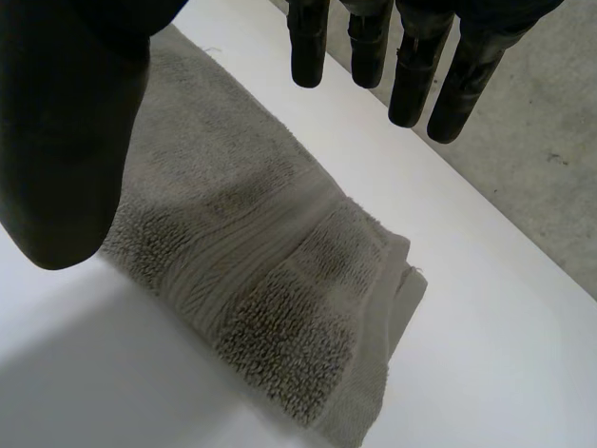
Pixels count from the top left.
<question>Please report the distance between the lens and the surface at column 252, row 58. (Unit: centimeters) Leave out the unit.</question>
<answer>44.4</answer>
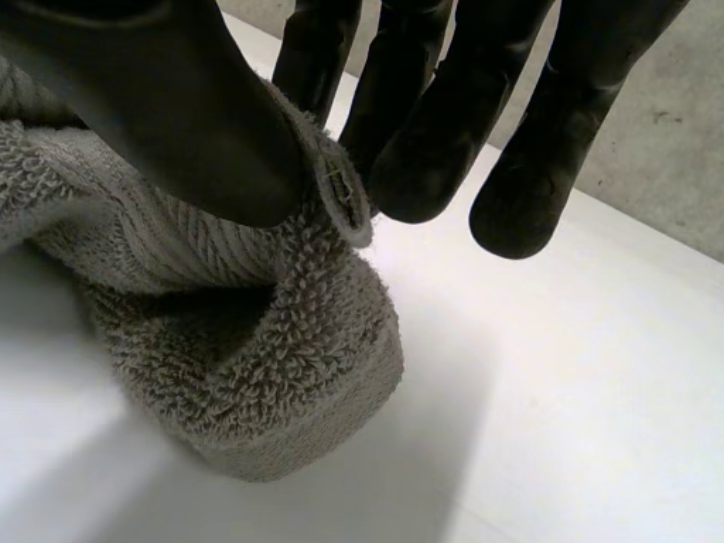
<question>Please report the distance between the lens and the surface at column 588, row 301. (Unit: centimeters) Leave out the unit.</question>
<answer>34.0</answer>
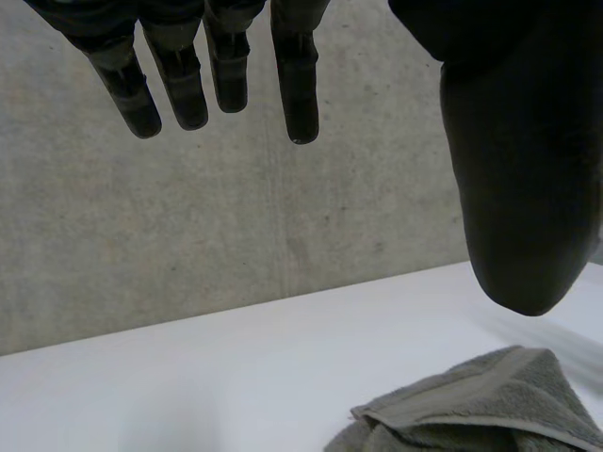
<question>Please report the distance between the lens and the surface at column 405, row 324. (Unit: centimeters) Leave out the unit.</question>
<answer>60.3</answer>
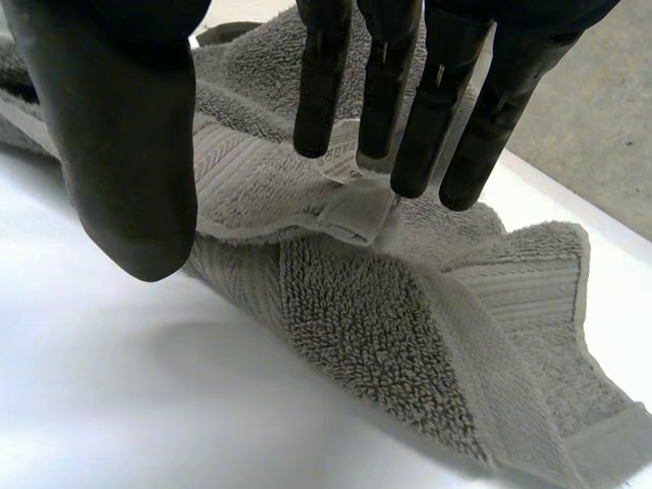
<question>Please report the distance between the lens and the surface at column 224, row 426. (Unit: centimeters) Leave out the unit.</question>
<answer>12.0</answer>
